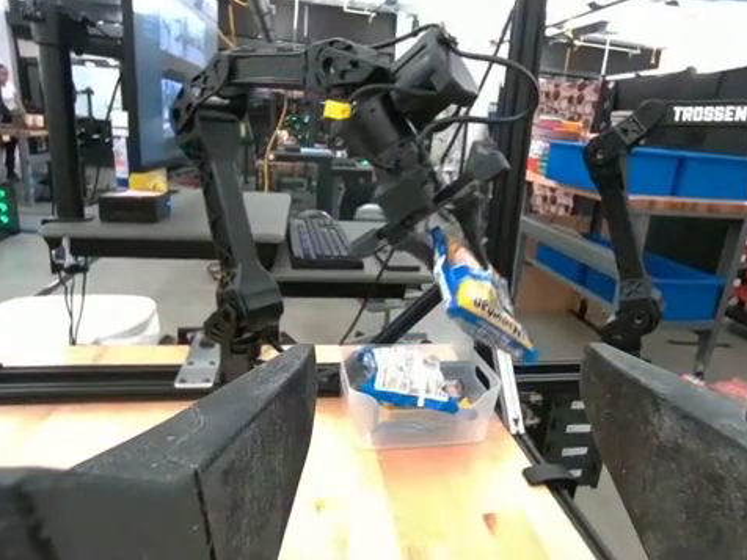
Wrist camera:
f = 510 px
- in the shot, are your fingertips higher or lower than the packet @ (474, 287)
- lower
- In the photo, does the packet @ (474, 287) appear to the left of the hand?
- no
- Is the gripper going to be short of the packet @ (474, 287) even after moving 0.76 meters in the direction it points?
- no
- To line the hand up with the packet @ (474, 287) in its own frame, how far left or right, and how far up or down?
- 0.056 meters to the right; 0.117 meters down
